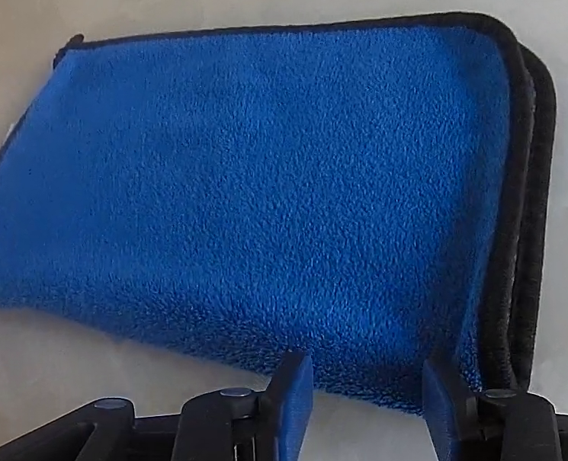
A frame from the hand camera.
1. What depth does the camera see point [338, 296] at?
0.190 metres
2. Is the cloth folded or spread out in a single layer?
Folded over
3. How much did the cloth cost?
The photo doesn't show what the cloth cost, so I can't tell.
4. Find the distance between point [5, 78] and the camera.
0.398 metres
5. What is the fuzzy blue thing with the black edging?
A towel or cleaning cloth
